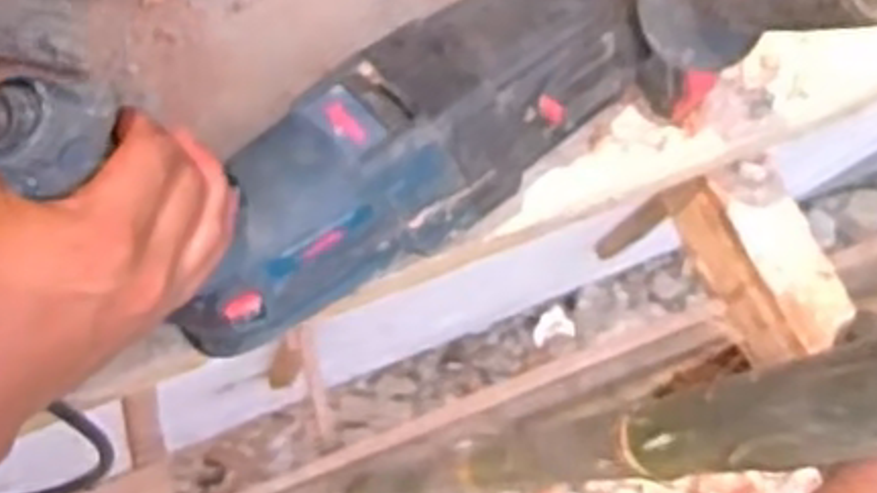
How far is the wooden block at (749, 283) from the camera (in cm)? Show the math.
Endpoints: (705, 178), (803, 357)
Real size ≈ 11.8 cm
Size in pixels = √((803 − 705)² + (357 − 178)²) = 204 px
Focal length ≈ 1250 px
Distance from the camera = focal length × real size ÷ size in pixels = 1250 × 11.8 ÷ 204 = 72.3 cm
